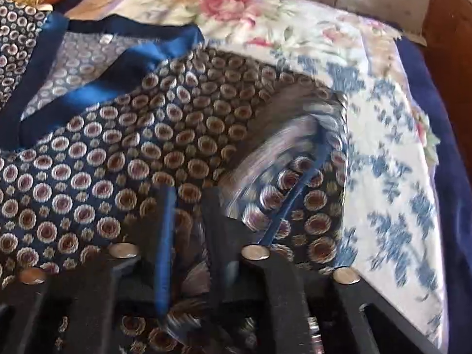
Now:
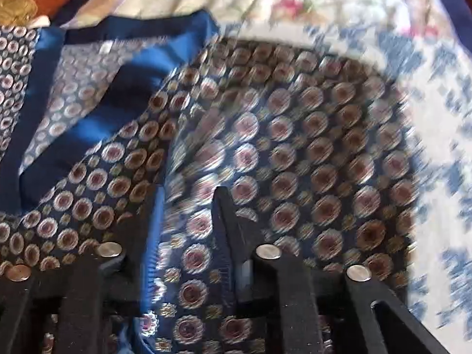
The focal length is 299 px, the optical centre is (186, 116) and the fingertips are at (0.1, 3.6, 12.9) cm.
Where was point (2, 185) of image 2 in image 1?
[1, 127]
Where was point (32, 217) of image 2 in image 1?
[28, 154]
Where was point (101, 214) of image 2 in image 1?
[95, 155]
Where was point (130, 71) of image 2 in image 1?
[131, 55]
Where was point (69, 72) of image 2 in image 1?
[71, 52]
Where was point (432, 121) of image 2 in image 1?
[364, 126]
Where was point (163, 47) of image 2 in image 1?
[158, 44]
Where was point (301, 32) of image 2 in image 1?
[268, 53]
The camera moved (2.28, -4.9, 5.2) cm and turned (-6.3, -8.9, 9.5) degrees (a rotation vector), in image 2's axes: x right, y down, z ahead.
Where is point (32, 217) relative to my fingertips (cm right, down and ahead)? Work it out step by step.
Same point in image 1: (28, 154)
Lens distortion: too large to triangulate
Estimated depth ≈ 18.6 cm
Right of the camera ≈ -11.1 cm
Down from the camera ≈ 7.3 cm
Offset = (right, down, depth) − fingertips = (-11.1, 7.3, 18.6) − (0.1, 3.6, 12.9) = (-11.2, 3.7, 5.7) cm
Between the fingers? no
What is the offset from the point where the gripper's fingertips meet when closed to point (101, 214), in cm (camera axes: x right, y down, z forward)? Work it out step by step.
Same point in image 1: (95, 155)
Lens distortion: small
With the camera's turn undone = (95, 155) rotated by (6.3, 8.9, -9.5) degrees = (149, 131)
Disparity in y = 131 − 214 = -83 px
Pixels from centre = 131 − 116 = 15 px
Depth = (focal length × move down − pixels from centre × move ahead) / disparity = (299 × (-4.9) − 15 × 5.2) / (-83) = (-1465.1 − 78) / (-83) = -1543.1 / (-83) = 18.6 cm
Right of the camera ≈ -5.7 cm
Down from the camera ≈ 6.6 cm
Offset = (right, down, depth) − fingertips = (-5.7, 6.6, 18.6) − (0.1, 3.6, 12.9) = (-5.8, 3.0, 5.7) cm
Between the fingers? no
